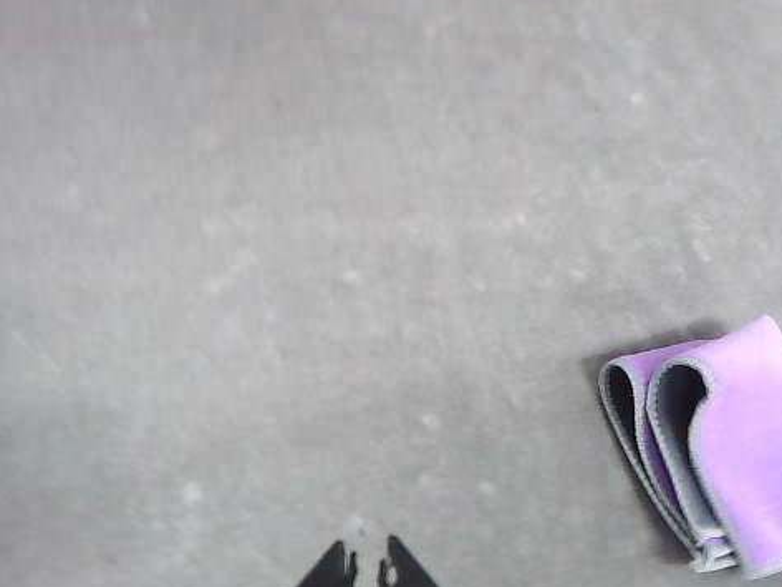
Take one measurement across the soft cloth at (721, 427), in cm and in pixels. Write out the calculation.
True size ≈ 12.9 cm
Endpoints: (689, 342), (777, 571)
Apparent size = √((777 - 689)² + (571 - 342)²) = 245 px
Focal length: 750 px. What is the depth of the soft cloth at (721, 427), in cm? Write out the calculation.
Depth = focal length · true size / apparent size = 750 · 12.9 / 245 = 39.5 cm
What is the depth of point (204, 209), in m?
0.40
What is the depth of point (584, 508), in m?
0.40
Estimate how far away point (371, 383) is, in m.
0.39
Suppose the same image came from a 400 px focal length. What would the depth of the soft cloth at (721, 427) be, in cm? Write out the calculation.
Depth = focal length · true size / apparent size = 400 · 12.9 / 245 = 21.1 cm
